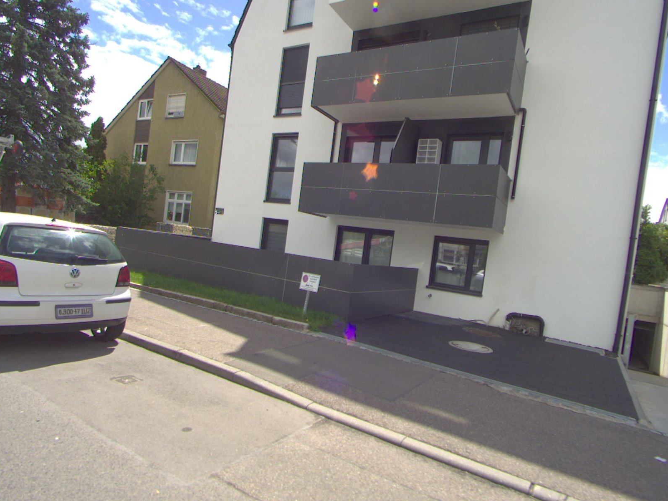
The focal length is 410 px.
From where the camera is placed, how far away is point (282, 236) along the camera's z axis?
13938 mm

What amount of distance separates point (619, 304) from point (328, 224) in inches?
307

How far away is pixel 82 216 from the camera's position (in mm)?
21904

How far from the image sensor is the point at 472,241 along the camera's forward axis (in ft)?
34.5

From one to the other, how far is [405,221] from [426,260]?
172cm

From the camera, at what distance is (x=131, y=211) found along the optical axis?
927 inches

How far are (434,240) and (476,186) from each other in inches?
92.1

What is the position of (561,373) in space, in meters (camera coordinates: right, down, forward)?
(3.54, 1.83, 6.27)

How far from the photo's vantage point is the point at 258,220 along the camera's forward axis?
1435 centimetres

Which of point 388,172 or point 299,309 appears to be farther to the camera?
point 388,172

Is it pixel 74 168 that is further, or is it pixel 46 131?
pixel 74 168

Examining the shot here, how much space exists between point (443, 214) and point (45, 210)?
63.0ft

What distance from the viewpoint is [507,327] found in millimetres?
9792

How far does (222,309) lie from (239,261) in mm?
1963

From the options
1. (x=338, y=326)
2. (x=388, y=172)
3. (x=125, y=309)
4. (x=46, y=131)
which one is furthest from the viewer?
(x=46, y=131)

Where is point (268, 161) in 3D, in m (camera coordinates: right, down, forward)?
(-2.23, -2.91, 14.22)

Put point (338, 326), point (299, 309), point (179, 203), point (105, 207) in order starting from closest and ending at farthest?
1. point (338, 326)
2. point (299, 309)
3. point (105, 207)
4. point (179, 203)

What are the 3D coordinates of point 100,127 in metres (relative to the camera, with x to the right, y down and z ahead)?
(-14.14, -7.19, 25.58)

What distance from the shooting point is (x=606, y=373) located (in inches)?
259

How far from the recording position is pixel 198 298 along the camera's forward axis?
8419 mm

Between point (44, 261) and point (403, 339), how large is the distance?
532 centimetres

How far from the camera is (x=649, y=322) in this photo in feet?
72.9

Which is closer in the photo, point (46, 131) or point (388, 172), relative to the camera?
point (388, 172)
